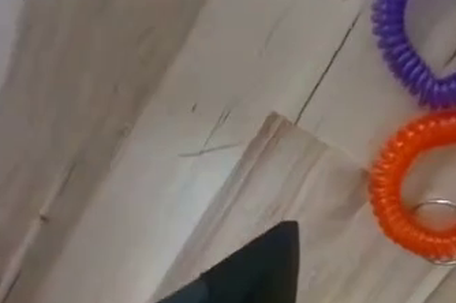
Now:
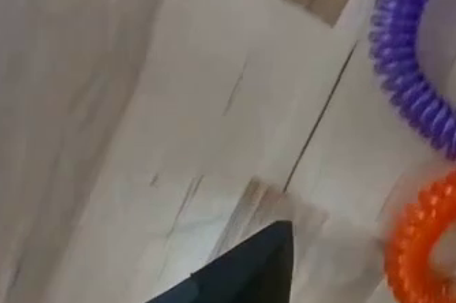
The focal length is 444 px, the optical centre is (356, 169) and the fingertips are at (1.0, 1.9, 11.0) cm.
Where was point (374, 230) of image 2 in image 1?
[362, 158]
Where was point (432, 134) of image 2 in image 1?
[410, 83]
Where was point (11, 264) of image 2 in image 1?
[62, 174]
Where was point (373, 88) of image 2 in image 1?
[370, 45]
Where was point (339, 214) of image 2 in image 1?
[335, 145]
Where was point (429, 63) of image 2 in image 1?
[412, 29]
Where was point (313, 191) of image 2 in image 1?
[318, 125]
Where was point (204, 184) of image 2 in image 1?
[232, 115]
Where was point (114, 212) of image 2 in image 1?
[157, 133]
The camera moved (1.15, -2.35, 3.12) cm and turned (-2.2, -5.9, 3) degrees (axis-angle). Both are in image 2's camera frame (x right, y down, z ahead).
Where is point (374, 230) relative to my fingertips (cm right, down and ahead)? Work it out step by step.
Match in image 1: (362, 158)
Lens distortion: small
With the camera's turn undone = (362, 158) rotated by (2.2, 5.9, -3) degrees = (407, 139)
Disparity in y = 139 − 230 = -91 px
Pixels from centre = 139 − 169 = -30 px
Depth = (focal length × move down − pixels from centre × move ahead) / disparity = (444 × (-2.35) − (-30) × 3.12) / (-91) = (-1043.4 − (-93.6)) / (-91) = -949.8 / (-91) = 10.4 cm
Right of the camera = (x − centre x) × depth / focal length = (374 − 356) × 10.4 / 444 = 0.4 cm
Down from the camera = (y − centre y) × depth / focal length = (230 − 169) × 10.4 / 444 = 1.4 cm
Offset = (right, down, depth) − fingertips = (0.4, 1.4, 10.4) − (1.0, 1.9, 11.0) = (-0.6, -0.5, -0.6) cm
Is that point where the fingertips would close? yes
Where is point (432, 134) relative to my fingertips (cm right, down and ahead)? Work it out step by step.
Match in image 1: (410, 83)
Lens distortion: small
With the camera's turn undone = (410, 83) rotated by (2.2, 5.9, -3) degrees = (453, 59)
Disparity in y = 59 − 134 = -75 px
Pixels from centre = 59 − 169 = -110 px
Depth = (focal length × move down − pixels from centre × move ahead) / disparity = (444 × (-2.35) − (-110) × 3.12) / (-75) = (-1043.4 − (-343.2)) / (-75) = -700.2 / (-75) = 9.3 cm
Right of the camera = (x − centre x) × depth / focal length = (432 − 356) × 9.3 / 444 = 1.6 cm
Down from the camera = (y − centre y) × depth / focal length = (134 − 169) × 9.3 / 444 = -0.7 cm
Offset = (right, down, depth) − fingertips = (1.6, -0.7, 9.3) − (1.0, 1.9, 11.0) = (0.6, -2.6, -1.7) cm
Is that point where the fingertips would close? no
